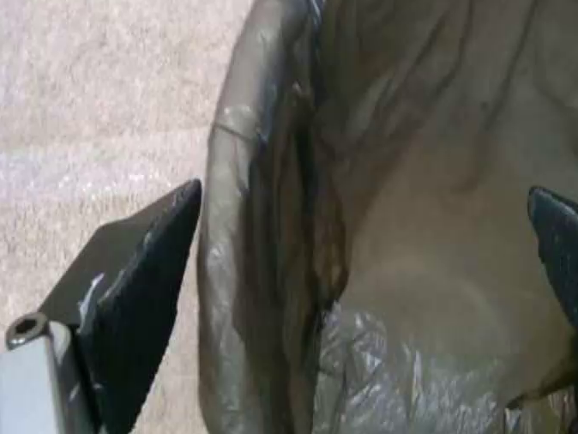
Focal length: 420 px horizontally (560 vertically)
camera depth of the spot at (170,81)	40 centimeters
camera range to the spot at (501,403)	30 centimeters
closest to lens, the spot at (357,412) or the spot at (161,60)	the spot at (357,412)
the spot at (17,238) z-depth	35 centimeters
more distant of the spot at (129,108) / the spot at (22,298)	the spot at (129,108)
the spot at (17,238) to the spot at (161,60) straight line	17 centimeters
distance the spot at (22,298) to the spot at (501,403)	37 centimeters
